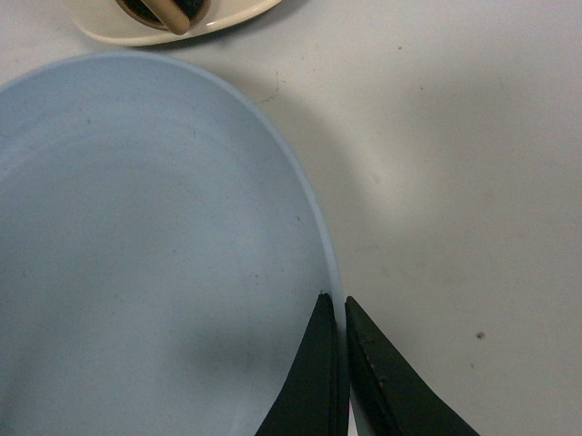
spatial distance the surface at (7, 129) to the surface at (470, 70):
20.8 cm
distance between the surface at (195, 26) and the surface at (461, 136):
12.5 cm
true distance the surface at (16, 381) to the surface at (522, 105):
23.3 cm
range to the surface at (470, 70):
16.4 cm
